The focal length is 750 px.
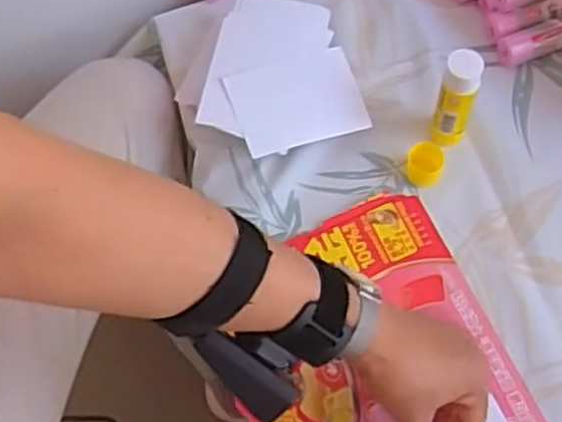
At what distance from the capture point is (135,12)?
2.300 feet

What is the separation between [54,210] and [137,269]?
49 mm

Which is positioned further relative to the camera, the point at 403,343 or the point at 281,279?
the point at 403,343

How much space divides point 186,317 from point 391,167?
30.0cm

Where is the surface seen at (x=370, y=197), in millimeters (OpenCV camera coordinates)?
(75, -11, 625)

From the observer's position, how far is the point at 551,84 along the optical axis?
662 mm

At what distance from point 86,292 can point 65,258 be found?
0.030 metres

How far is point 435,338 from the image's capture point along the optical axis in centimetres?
46.0

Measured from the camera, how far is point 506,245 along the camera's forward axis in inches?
23.97

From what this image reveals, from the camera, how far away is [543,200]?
24.38 inches

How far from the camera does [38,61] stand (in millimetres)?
705

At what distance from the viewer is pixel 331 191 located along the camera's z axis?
63.6 centimetres

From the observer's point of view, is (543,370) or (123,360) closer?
(543,370)

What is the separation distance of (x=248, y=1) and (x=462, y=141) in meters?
0.226

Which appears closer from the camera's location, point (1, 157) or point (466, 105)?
point (1, 157)

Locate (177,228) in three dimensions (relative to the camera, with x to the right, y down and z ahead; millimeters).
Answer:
(-49, 8, 358)

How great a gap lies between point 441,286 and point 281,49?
9.53 inches

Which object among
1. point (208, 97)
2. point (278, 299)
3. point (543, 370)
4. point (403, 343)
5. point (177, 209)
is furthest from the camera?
point (208, 97)

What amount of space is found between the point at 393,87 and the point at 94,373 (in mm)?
571

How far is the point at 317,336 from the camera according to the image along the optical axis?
1.350ft

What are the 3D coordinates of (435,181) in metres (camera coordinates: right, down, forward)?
(0.131, -0.025, 0.633)

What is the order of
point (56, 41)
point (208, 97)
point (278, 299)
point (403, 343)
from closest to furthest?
point (278, 299)
point (403, 343)
point (208, 97)
point (56, 41)

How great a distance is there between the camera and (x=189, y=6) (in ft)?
2.353
